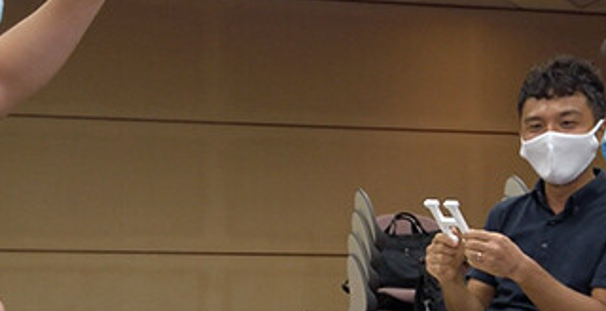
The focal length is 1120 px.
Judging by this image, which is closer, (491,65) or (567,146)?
(567,146)

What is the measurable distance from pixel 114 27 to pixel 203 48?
563mm

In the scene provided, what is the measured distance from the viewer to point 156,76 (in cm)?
686

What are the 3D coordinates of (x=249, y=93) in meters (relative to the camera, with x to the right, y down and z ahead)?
(-0.34, -0.38, 6.98)

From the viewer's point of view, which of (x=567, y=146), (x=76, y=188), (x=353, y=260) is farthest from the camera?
(x=76, y=188)

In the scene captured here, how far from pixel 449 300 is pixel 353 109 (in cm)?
458

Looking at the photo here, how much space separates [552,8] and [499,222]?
4820 mm

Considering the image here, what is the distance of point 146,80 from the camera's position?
22.5 ft

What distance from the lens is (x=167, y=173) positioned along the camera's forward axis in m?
6.84

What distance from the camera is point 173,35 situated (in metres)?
6.89

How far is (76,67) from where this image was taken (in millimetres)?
6728

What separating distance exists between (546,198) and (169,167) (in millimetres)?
4440

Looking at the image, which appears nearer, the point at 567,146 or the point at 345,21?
the point at 567,146

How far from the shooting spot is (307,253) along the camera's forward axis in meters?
6.94

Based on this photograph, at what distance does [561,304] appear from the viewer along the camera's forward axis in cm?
220

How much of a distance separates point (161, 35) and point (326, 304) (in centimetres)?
196

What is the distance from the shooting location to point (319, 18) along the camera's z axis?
709cm

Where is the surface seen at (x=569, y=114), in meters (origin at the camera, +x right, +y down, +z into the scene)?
(0.59, -0.09, 2.54)

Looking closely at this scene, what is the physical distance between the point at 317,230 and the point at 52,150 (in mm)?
1705

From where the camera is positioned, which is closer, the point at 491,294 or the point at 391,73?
the point at 491,294

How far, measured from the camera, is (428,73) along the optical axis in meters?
7.21

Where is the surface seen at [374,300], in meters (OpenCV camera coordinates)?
(0.29, 0.59, 4.57)

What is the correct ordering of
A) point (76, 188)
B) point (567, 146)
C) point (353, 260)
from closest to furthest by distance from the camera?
point (567, 146) < point (353, 260) < point (76, 188)
